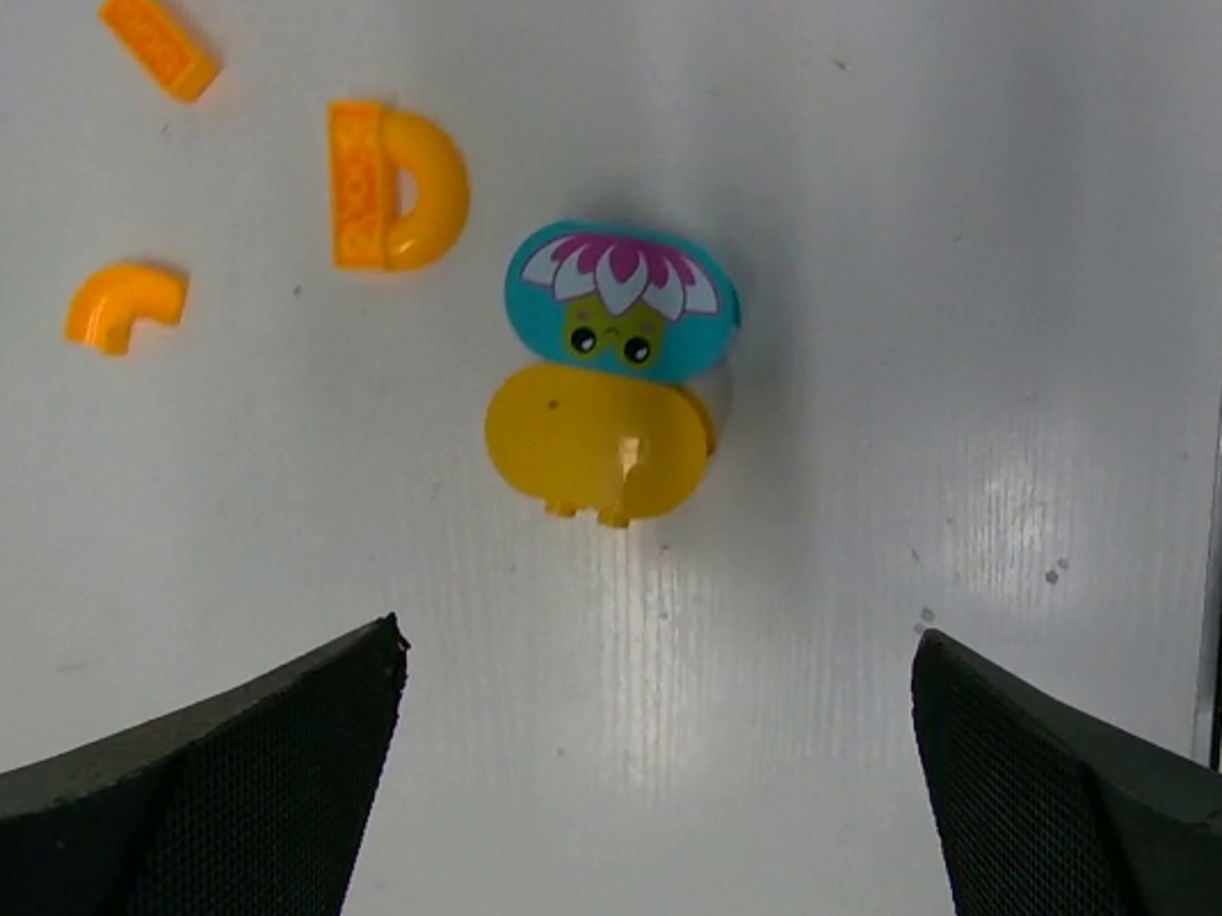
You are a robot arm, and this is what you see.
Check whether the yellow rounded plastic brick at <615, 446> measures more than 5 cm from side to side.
nope
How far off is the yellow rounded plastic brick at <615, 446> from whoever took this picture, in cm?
24.7 cm
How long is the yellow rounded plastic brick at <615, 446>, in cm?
6.3 cm
